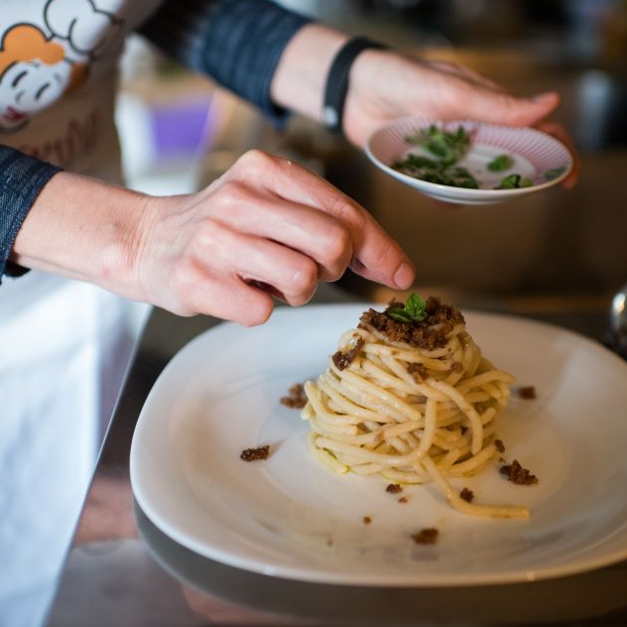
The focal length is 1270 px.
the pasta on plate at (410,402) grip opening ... 95 mm
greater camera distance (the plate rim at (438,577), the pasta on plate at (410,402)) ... the pasta on plate
